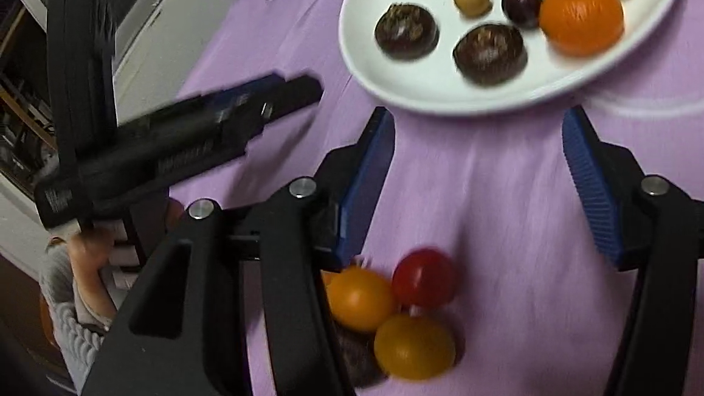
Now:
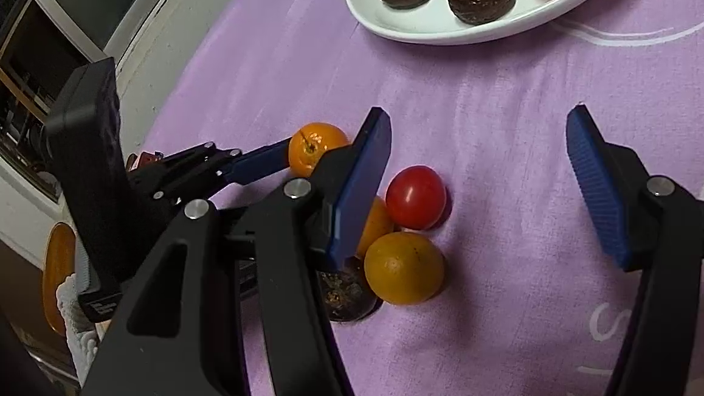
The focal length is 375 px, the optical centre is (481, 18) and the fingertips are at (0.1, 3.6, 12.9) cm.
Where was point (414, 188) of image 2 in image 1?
[422, 270]
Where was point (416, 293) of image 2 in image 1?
[426, 372]
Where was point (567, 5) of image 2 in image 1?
[587, 76]
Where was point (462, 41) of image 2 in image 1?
[471, 114]
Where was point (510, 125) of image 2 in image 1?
[522, 201]
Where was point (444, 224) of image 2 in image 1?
[453, 301]
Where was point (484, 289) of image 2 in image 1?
[496, 367]
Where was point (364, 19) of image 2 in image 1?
[361, 76]
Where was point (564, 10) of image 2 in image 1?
[583, 81]
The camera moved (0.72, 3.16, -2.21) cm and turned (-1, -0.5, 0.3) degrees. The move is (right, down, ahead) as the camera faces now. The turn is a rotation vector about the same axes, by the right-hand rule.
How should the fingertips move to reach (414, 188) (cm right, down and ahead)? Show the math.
Same point in image 1: (422, 270)
Lens distortion: too large to triangulate
Depth by eye ≈ 16.1 cm
Right of the camera ≈ -3.1 cm
Down from the camera ≈ 7.9 cm
From the fingertips = (right, down, depth) − fingertips = (-3.1, 7.9, 16.1) − (0.1, 3.6, 12.9) = (-3.2, 4.3, 3.2) cm
Would closing now pinch that exact spot? no
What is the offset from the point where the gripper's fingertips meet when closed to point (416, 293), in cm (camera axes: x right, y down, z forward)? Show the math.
Same point in image 1: (426, 372)
Lens distortion: too large to triangulate
Depth by eye ≈ 12.7 cm
Right of the camera ≈ -2.8 cm
Down from the camera ≈ 11.7 cm
From the fingertips = (right, down, depth) − fingertips = (-2.8, 11.7, 12.7) − (0.1, 3.6, 12.9) = (-2.9, 8.1, -0.2) cm
Would closing now pinch that exact spot? no
